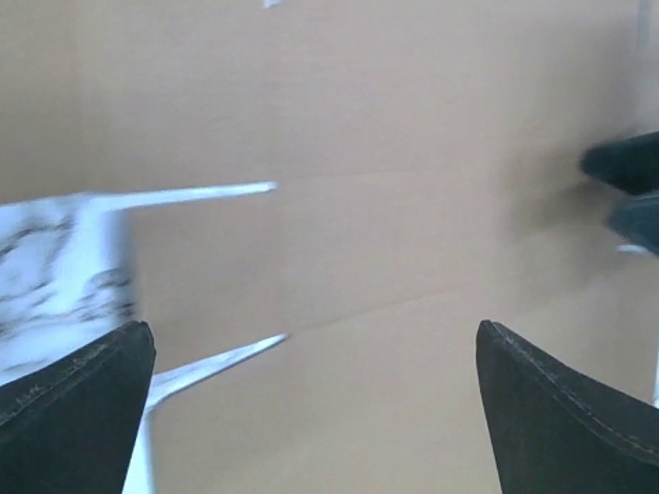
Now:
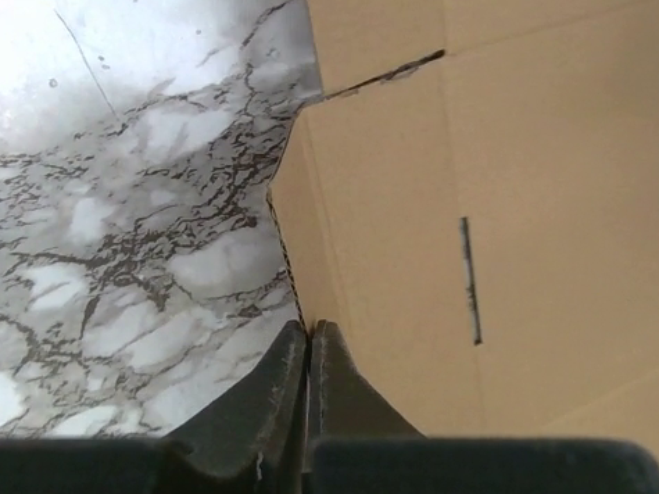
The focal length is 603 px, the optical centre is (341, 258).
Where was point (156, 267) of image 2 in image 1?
out of view
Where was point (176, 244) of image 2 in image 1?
out of view
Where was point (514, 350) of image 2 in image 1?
[305, 36]
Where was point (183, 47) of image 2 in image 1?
out of view
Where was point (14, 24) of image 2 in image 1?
out of view
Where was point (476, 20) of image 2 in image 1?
out of view
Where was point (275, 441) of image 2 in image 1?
on the gripper
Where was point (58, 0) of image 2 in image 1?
out of view
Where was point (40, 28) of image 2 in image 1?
out of view
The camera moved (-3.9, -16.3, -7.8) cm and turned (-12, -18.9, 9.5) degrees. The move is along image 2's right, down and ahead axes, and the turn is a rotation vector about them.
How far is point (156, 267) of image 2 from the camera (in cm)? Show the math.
Match in image 1: out of view, so can't triangulate
Estimated depth: about 20.1 cm
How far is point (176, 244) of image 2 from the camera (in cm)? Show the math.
Match in image 1: out of view, so can't triangulate
Estimated depth: about 20.2 cm
